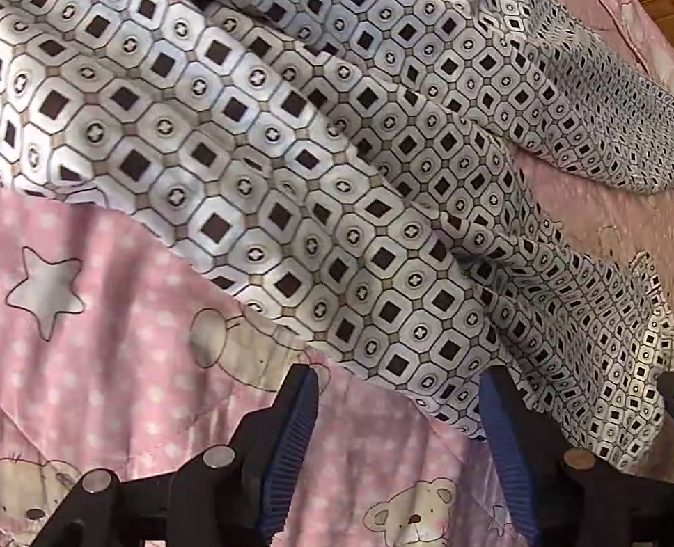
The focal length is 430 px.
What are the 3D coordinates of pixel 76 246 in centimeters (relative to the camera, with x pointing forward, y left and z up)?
(11.9, 8.4, 0.8)

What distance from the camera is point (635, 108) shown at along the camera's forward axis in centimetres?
31.9

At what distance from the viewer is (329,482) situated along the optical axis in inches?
6.36

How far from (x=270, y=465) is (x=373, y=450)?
0.10 meters

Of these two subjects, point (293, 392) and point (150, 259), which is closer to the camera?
point (293, 392)

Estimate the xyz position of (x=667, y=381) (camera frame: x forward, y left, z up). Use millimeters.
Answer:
(227, -227, -79)

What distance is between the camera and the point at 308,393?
110mm

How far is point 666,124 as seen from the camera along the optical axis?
358 mm

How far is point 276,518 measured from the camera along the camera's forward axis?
2.97 inches

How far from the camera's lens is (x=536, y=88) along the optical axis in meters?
0.20

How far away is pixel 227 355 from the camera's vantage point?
144 mm

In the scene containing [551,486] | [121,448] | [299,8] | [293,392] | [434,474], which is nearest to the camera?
[551,486]

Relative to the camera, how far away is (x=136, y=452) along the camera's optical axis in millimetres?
126

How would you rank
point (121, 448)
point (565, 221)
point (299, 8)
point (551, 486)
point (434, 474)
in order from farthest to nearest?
point (565, 221) > point (434, 474) > point (299, 8) > point (121, 448) > point (551, 486)

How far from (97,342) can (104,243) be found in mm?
31

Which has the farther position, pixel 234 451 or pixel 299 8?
pixel 299 8

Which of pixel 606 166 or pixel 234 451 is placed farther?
pixel 606 166

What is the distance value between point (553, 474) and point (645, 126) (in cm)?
42.6

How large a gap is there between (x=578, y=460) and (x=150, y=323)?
0.13 m

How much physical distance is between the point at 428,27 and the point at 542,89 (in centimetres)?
8.2

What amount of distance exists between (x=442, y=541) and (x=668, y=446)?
0.42m

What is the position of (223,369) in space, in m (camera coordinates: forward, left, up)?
(0.143, 0.040, -0.033)

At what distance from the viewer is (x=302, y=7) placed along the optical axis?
150 millimetres
